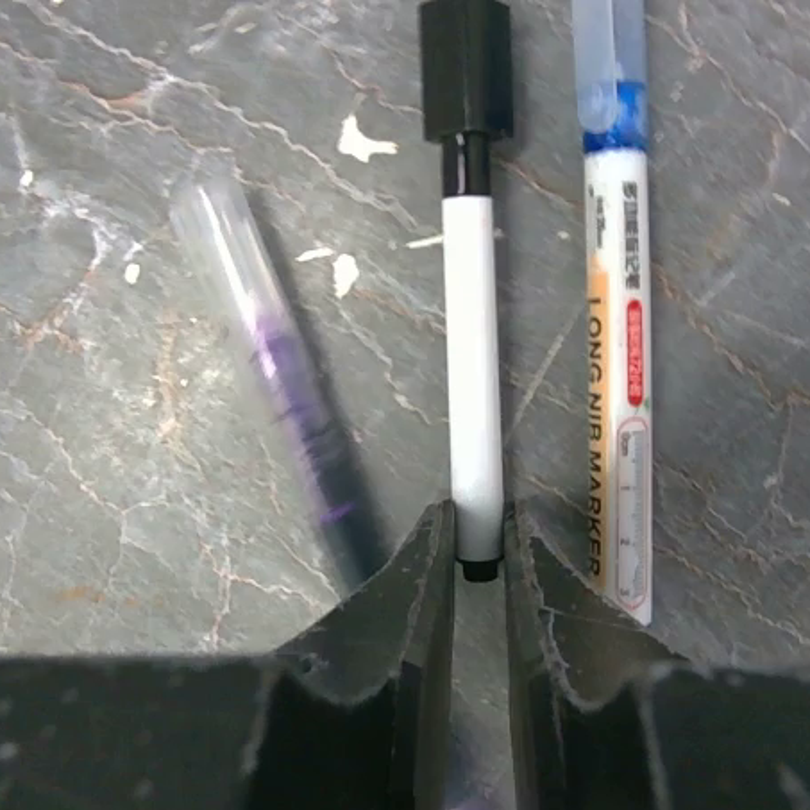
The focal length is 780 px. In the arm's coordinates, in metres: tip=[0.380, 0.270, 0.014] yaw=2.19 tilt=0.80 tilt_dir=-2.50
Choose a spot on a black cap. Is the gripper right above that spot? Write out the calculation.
Black cap: at (462, 54)
Spot straight below the gripper: (480, 514)
Error right in the picture ≈ -0.004 m
Error up in the picture ≈ 0.083 m
Picture right, in the arm's axes = (cos(yaw), sin(yaw)) = (cos(2.19), sin(2.19)) = (-0.580, 0.814)
Picture up, in the arm's axes = (-sin(yaw), cos(yaw)) = (-0.814, -0.580)
Move = error right × picture right + error up × picture up = -0.004 × (-0.580, 0.814) + 0.083 × (-0.814, -0.580) = (-0.065, -0.051) m
Goal = tip + move = (0.380, 0.270) + (-0.065, -0.051) = (0.315, 0.219) m
Length of the move = √((-0.065)² + (-0.051)²) = 0.083 m
Lined up (within 0.02 m)? 0.083 ≥ 0.02, so no
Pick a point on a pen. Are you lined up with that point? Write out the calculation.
Pen: at (621, 367)
Spot straight below the gripper: (480, 514)
Error right in the picture ≈ 0.026 m
Error up in the picture ≈ 0.029 m
Picture right, in the arm's axes = (cos(yaw), sin(yaw)) = (cos(2.19), sin(2.19)) = (-0.580, 0.814)
Picture up, in the arm's axes = (-sin(yaw), cos(yaw)) = (-0.814, -0.580)
Move = error right × picture right + error up × picture up = 0.026 × (-0.580, 0.814) + 0.029 × (-0.814, -0.580) = (-0.039, 0.004) m
Goal = tip + move = (0.380, 0.270) + (-0.039, 0.004) = (0.341, 0.274) m
Length of the move = √((-0.039)² + 0.004²) = 0.039 m
Lined up (within 0.02 m)? 0.039 ≥ 0.02, so no
